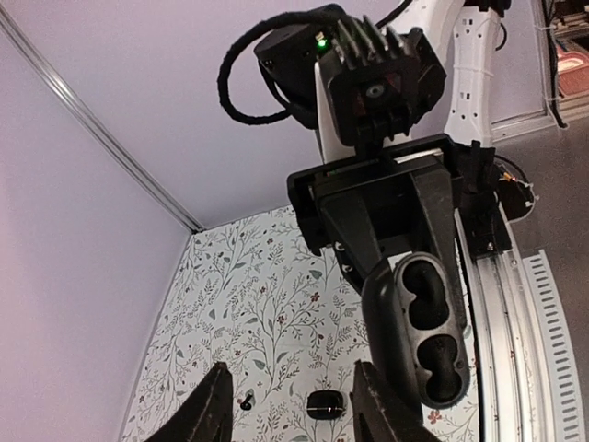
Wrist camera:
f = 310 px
the small closed black case located at column 326, row 403 range from camera (centimetres) = 38.0
point column 515, row 85 vs point column 310, row 208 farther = point column 515, row 85
distance camera to point column 398, row 286 (centimetres) = 11.3
point column 379, row 287 observed depth (centimetres) = 11.0
estimated 3D distance, the small closed black case located at column 326, row 403 to point column 398, row 286 (centimetres) = 35.3
camera depth of point column 207, row 73 (centimetres) = 58.9
point column 207, row 73 / point column 132, row 68 distance (centimetres) = 18.9
viewer distance to point column 129, row 427 (centimetres) = 53.3
